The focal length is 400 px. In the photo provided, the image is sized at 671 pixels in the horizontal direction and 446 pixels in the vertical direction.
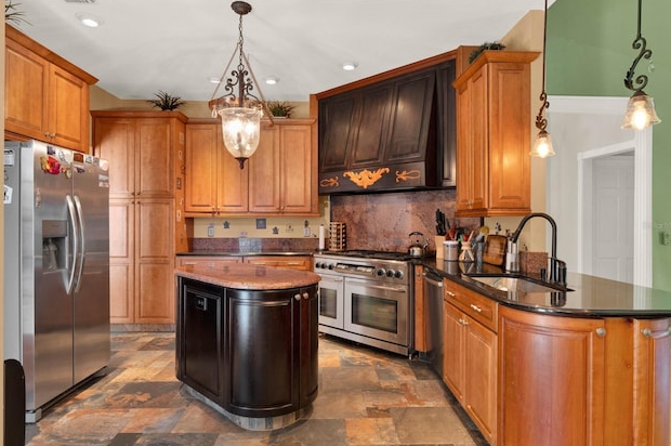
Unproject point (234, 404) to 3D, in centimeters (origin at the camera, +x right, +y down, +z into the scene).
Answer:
(-65, 116, 258)

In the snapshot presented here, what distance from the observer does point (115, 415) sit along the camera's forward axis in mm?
2764

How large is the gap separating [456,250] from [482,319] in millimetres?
1474

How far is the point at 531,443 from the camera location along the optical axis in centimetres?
187

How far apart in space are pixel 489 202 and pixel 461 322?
97 cm

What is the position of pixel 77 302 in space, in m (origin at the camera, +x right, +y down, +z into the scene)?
(-1.98, 0.61, 3.08)

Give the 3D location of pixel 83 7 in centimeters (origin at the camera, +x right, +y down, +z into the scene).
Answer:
(-190, -163, 304)

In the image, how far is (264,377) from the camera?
2538mm

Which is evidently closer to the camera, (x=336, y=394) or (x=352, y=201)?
(x=336, y=394)

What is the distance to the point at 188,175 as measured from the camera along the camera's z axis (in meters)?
5.11

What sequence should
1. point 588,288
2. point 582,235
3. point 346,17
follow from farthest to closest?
point 582,235 → point 346,17 → point 588,288

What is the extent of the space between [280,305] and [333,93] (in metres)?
3.18

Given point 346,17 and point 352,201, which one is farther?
point 352,201

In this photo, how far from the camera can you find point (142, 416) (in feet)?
9.01

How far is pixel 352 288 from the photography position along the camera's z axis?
13.9 feet

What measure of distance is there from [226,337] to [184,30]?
2.59 m

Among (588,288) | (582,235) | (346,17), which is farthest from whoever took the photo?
(582,235)

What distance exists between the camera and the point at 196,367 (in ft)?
9.49

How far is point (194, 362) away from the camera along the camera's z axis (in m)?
2.92

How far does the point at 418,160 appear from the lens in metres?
4.03

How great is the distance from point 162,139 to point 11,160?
2245 mm

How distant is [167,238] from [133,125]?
140 centimetres

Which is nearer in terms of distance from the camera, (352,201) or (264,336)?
(264,336)
